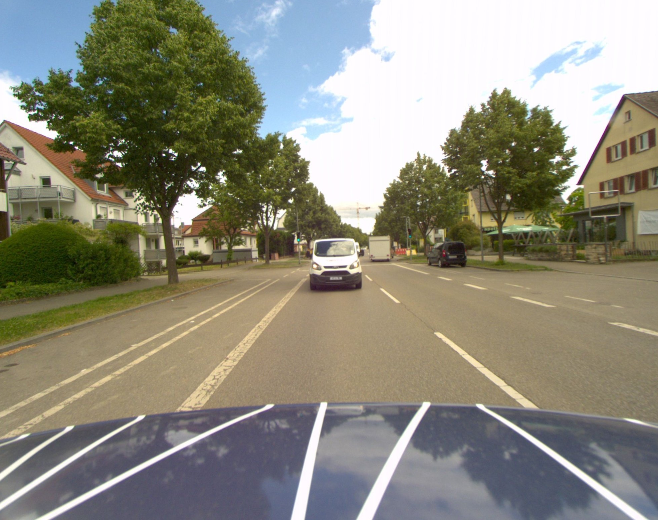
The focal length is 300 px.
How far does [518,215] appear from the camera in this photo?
151 feet

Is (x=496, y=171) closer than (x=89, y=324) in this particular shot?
No

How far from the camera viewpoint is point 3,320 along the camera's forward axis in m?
7.56

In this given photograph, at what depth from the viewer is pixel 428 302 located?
30.0ft

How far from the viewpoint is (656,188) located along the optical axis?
2062 centimetres

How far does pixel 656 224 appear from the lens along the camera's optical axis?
20.7 m

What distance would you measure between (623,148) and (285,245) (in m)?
42.5

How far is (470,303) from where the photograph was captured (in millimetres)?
8823

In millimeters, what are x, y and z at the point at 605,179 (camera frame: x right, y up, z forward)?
(22604, 6588, 25044)

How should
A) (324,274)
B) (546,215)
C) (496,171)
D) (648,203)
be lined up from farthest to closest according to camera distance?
1. (546,215)
2. (648,203)
3. (496,171)
4. (324,274)

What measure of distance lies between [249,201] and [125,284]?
1333 centimetres

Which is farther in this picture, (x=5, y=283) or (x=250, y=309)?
(x=5, y=283)

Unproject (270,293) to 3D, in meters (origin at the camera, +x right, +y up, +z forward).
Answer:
(-2.32, -1.29, 11.89)

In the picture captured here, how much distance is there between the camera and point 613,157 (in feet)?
79.1

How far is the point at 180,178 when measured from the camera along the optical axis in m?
11.6

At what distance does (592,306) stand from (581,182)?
26.7 m

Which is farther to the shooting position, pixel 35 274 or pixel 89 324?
pixel 35 274

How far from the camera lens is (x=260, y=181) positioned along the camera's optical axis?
26146 mm

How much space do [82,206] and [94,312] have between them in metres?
23.5

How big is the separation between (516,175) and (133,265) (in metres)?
21.2

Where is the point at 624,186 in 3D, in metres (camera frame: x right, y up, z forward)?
(22.33, 5.57, 23.24)

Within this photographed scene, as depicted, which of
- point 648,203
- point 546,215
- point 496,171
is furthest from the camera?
point 546,215

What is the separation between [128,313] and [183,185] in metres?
5.93
